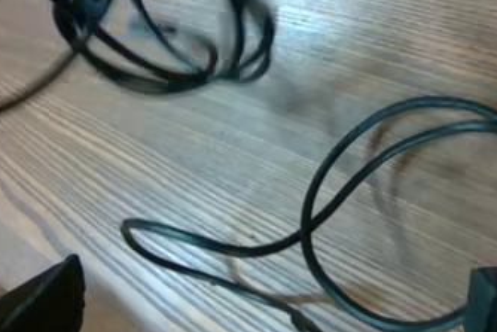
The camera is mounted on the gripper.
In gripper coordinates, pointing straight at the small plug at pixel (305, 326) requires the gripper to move down.
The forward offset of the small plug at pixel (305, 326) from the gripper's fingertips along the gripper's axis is 15.6cm.
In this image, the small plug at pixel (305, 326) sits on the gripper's right.
